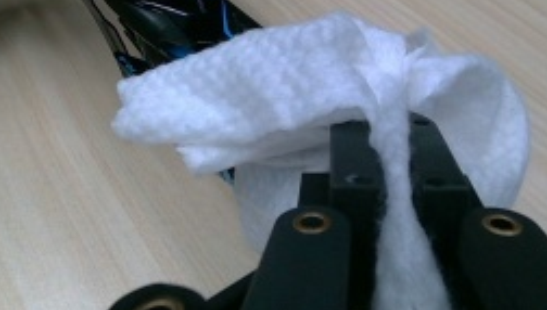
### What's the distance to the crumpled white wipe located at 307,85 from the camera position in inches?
3.9 inches

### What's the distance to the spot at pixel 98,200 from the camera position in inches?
7.5 inches

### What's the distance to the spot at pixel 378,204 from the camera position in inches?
3.0 inches

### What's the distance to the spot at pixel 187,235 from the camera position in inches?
7.0 inches

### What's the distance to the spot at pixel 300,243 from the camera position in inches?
2.6 inches

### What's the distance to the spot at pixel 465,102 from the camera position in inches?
4.0 inches

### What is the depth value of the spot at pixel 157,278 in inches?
6.8 inches

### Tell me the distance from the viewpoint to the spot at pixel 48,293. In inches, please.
6.8 inches

